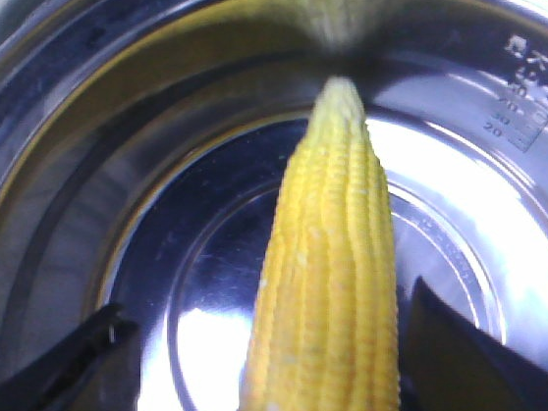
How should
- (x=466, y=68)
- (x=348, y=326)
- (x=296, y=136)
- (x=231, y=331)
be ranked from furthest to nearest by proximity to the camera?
(x=296, y=136), (x=231, y=331), (x=466, y=68), (x=348, y=326)

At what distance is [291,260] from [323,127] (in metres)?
0.049

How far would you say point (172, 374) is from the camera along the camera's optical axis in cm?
19.2

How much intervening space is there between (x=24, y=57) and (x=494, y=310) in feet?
0.626

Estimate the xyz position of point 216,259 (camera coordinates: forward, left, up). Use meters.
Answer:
(0.211, 0.025, -0.024)

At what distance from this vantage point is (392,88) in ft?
0.661

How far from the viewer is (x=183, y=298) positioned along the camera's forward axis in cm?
20.5

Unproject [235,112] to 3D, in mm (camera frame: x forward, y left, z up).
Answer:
(209, 17, 40)

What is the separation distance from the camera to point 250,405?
0.102m

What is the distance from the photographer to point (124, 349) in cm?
10.6

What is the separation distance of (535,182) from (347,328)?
0.123 m

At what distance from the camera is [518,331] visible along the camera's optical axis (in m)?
0.187

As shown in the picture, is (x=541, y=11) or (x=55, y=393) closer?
(x=55, y=393)

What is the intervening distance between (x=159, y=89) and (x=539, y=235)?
0.509 feet

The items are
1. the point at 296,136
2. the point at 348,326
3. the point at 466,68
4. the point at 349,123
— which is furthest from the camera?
the point at 296,136

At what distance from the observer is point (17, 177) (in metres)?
0.150

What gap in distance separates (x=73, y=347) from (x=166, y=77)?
0.118m

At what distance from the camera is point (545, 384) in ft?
0.252

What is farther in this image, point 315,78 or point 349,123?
point 315,78

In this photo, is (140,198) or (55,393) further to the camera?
(140,198)

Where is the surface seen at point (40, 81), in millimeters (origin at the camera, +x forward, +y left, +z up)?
(152, 74, 39)

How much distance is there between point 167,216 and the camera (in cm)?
20.8
